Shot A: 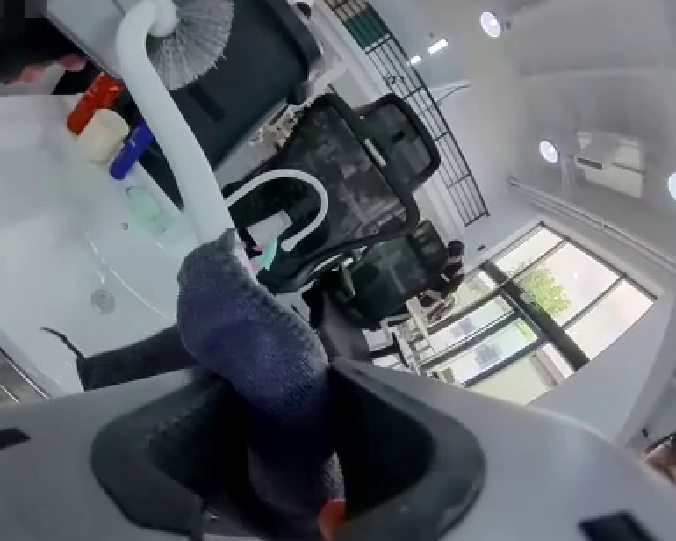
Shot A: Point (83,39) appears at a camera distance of 6 centimeters.
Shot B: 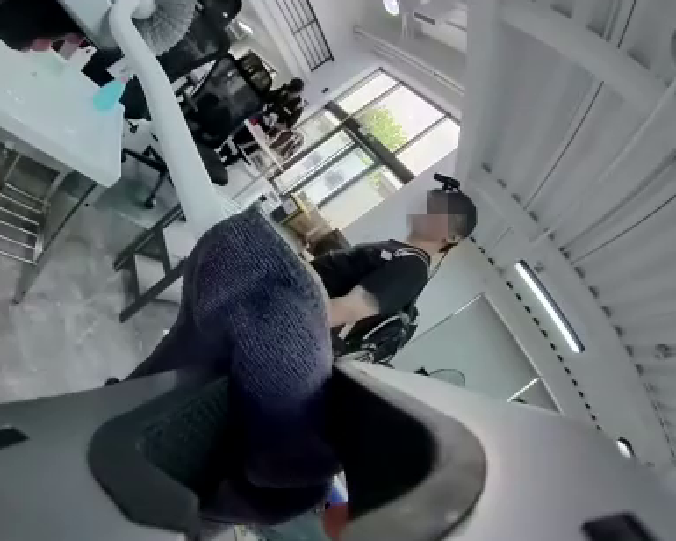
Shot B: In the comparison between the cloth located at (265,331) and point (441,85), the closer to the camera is the cloth located at (265,331).
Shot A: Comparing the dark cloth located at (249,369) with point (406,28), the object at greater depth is point (406,28).
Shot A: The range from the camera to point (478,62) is 422 centimeters.
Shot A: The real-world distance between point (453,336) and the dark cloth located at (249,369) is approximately 593 centimeters.
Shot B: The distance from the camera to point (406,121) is 528 centimeters.
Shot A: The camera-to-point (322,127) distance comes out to 76 centimeters.
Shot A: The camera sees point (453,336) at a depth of 536 centimeters.
